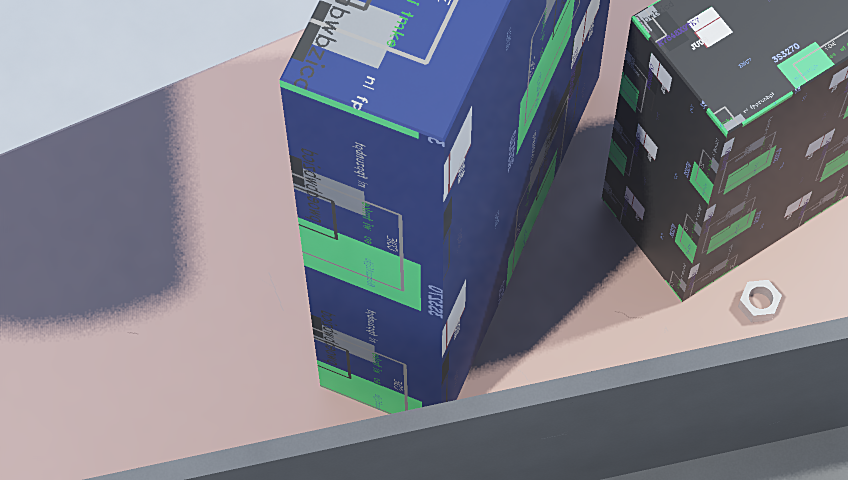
Prompt: Please report the distance between the lens and the nut at (764,290).
Response: approximately 100 centimetres

Prompt: Please report the distance between the lens and the box at (425,174).
Response: approximately 74 centimetres

Prompt: Please report the distance between the lens and the surface at (652,246).
Response: approximately 99 centimetres

Prompt: Please report the distance between the lens and the surface at (453,336).
Response: approximately 90 centimetres

Prompt: Please report the distance between the lens and the surface at (614,47).
Response: approximately 105 centimetres

